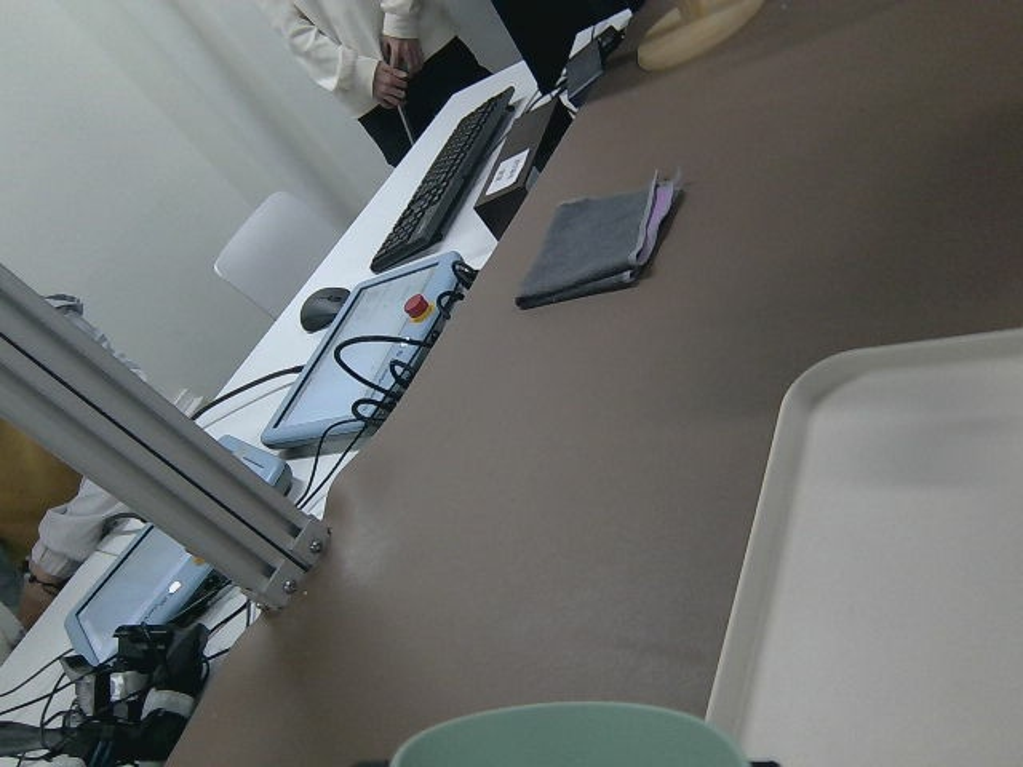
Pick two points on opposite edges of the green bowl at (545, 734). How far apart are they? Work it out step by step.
Real span ~ 7.4 cm
Opposite edges: (417, 734), (721, 734)
Apparent span = 721 - 417 = 304 px
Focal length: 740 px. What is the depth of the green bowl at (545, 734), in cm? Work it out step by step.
Depth = focal length * real span / apparent span = 740 * 7.4 / 304 = 18.0 cm
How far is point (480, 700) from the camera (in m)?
0.377
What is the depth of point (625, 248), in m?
0.576
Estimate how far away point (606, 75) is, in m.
0.889
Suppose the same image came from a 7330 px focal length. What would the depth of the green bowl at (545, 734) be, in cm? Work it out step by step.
Depth = focal length * real span / apparent span = 7330 * 7.4 / 304 = 178.4 cm
